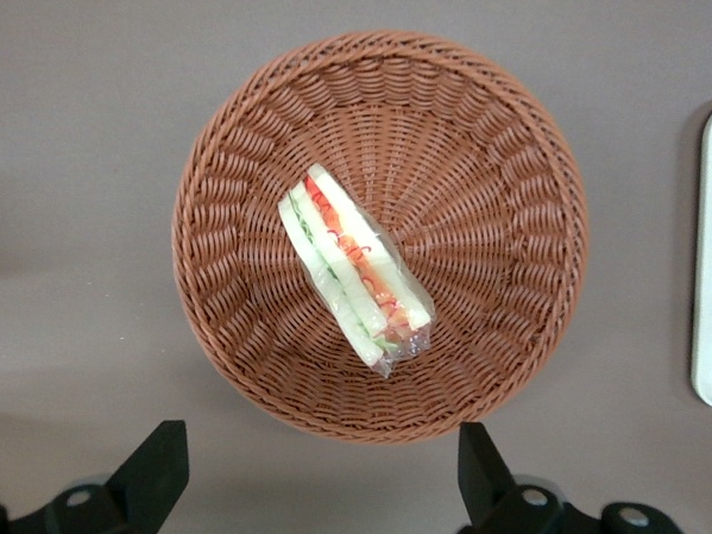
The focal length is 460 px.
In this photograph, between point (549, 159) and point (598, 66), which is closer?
point (549, 159)

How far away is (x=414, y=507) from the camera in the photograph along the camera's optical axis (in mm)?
421

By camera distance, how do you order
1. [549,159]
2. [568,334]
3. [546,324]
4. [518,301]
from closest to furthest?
[549,159] → [546,324] → [518,301] → [568,334]

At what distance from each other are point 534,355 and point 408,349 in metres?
0.13

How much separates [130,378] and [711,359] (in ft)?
1.66

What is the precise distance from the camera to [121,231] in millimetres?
376

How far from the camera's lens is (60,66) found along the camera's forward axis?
35.4 centimetres

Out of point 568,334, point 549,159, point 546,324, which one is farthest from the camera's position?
point 568,334

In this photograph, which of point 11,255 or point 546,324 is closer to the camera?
point 546,324

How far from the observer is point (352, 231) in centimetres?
29.7

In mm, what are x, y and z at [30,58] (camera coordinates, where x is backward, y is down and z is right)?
(-353, -156, -245)

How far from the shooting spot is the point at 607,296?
1.264 feet

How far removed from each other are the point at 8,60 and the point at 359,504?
1.523 ft

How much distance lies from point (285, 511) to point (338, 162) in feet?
1.05

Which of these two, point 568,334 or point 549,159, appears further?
point 568,334

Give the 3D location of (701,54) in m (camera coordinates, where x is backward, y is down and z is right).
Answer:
(-0.352, -0.161, 0.263)

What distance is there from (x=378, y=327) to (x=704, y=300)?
0.31 m

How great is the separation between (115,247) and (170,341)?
8.9cm

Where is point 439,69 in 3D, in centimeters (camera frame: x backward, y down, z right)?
(-30.8, -13.0, 5.5)

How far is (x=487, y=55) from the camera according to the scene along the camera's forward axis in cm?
35.2

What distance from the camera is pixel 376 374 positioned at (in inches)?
15.31

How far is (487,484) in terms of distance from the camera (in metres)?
0.11

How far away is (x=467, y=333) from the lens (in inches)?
14.95
